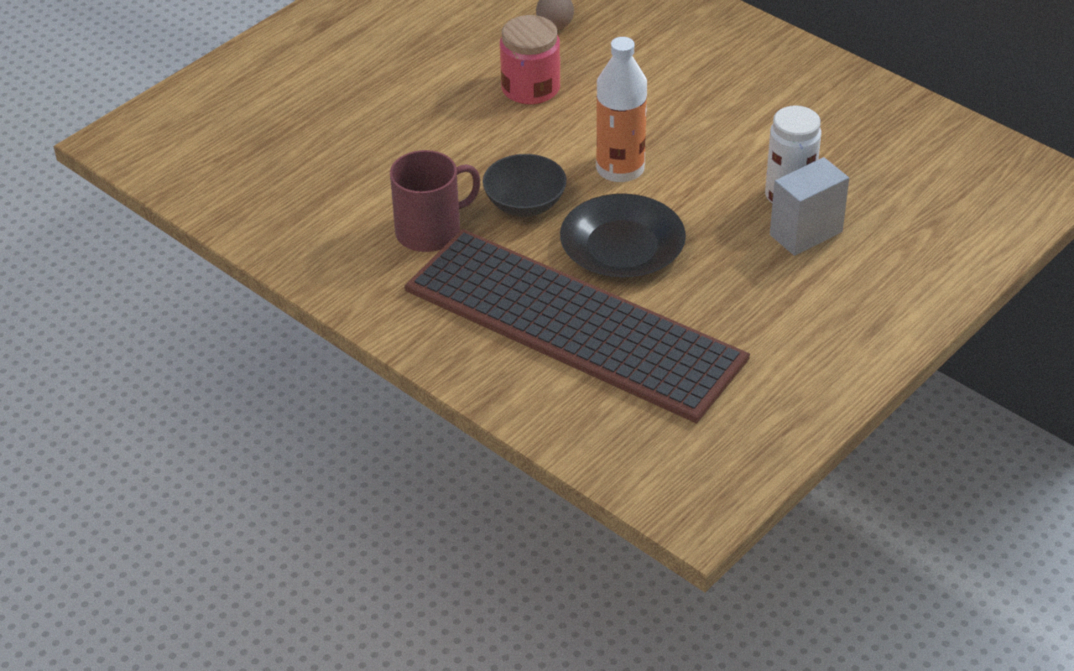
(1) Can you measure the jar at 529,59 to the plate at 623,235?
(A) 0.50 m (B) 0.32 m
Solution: B
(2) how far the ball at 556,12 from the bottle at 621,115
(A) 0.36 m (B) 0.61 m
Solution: A
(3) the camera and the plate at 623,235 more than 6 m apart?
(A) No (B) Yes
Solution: A
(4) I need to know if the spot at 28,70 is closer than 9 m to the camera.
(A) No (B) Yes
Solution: B
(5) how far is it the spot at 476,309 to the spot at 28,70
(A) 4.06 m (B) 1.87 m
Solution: B
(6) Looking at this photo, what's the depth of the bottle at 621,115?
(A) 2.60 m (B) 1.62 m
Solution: A
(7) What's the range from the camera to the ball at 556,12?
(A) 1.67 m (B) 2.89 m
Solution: B
